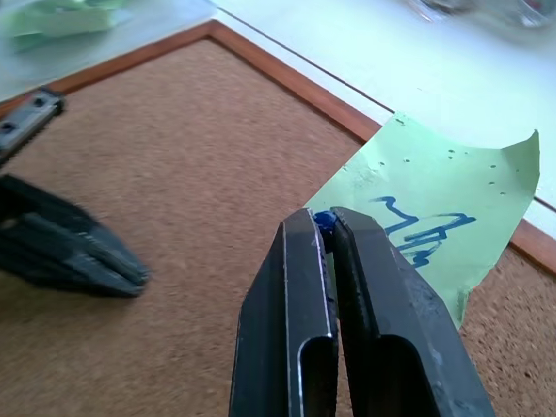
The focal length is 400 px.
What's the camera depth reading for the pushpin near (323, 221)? It's 9.1 centimeters away.
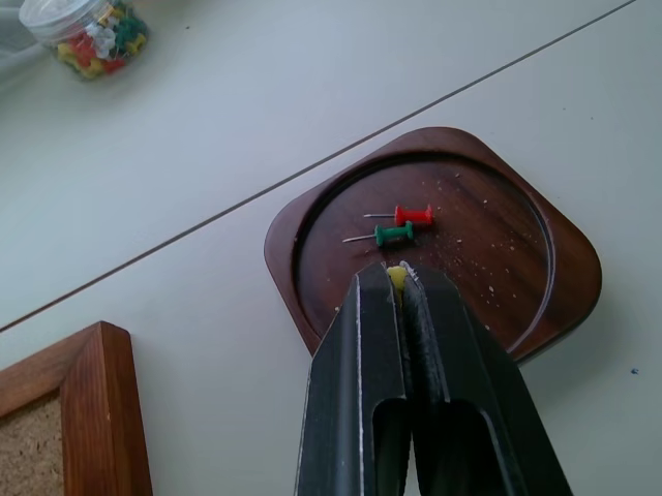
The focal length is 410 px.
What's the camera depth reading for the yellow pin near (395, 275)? It's 8.8 centimeters away.
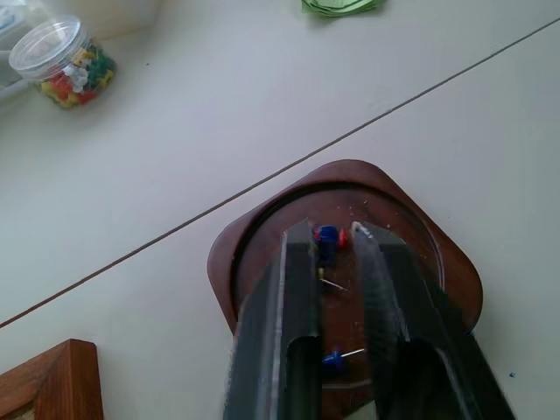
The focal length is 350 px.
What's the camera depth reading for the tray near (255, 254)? It's 17.2 centimeters away.
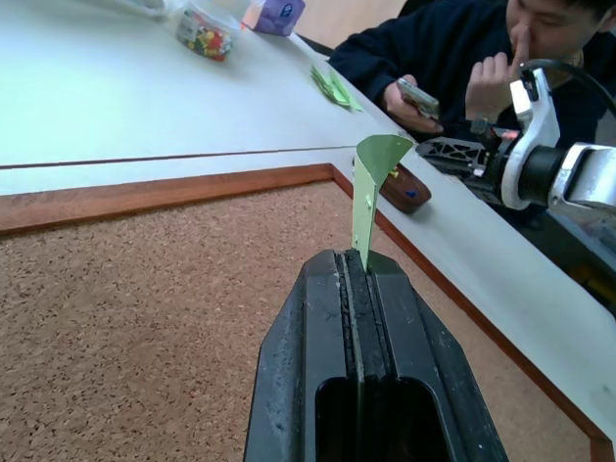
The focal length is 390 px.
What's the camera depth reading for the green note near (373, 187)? It's 9.1 centimeters away.
